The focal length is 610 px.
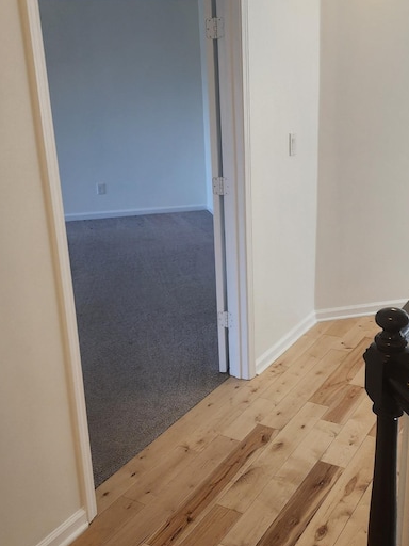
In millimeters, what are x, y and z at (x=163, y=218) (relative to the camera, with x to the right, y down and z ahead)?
(-505, -677, 7565)

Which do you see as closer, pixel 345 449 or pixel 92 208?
pixel 345 449

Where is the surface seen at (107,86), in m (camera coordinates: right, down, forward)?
(-1.14, -2.18, 7.17)

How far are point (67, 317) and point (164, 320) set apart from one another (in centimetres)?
224

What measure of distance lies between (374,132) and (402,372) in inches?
116

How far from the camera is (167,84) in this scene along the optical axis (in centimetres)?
739

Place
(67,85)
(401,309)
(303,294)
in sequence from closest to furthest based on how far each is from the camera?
(401,309), (303,294), (67,85)

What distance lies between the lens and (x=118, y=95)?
285 inches

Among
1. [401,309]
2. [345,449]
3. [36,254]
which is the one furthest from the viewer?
[345,449]

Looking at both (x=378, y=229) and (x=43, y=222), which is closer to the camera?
(x=43, y=222)

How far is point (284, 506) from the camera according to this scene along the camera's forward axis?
247cm

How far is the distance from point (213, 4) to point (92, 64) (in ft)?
14.3

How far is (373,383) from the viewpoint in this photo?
1.33 metres

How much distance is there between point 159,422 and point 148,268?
2645 millimetres

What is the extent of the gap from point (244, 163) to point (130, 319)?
5.78ft

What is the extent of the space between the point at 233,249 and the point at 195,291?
5.60 feet

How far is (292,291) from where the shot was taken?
386cm

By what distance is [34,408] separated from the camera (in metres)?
2.10

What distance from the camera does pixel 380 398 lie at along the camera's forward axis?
1.33 metres

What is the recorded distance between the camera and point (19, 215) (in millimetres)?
1939

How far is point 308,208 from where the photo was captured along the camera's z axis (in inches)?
154

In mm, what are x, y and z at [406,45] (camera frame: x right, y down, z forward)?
(1253, -1412, 3775)

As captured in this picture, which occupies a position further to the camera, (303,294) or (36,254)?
(303,294)
